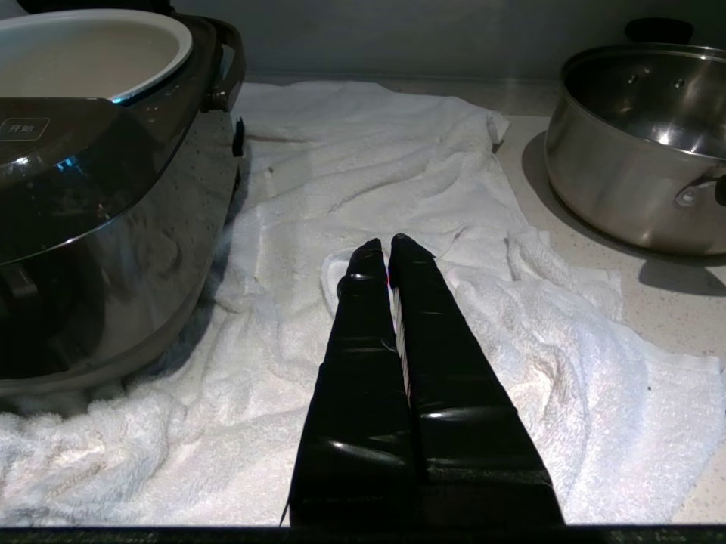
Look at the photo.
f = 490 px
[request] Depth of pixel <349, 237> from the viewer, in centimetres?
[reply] The distance from the camera to pixel <349, 237> is 44.1 cm.
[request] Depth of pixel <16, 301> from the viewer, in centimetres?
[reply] The distance from the camera to pixel <16, 301> is 23.1 cm.
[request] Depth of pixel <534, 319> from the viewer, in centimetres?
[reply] The distance from the camera to pixel <534, 319> is 34.2 cm.
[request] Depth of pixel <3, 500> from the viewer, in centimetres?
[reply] The distance from the camera to pixel <3, 500> is 27.6 cm.
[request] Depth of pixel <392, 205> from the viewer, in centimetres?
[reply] The distance from the camera to pixel <392, 205> is 48.0 cm.
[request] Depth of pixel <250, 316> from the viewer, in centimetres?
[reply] The distance from the camera to pixel <250, 316> is 37.6 cm.
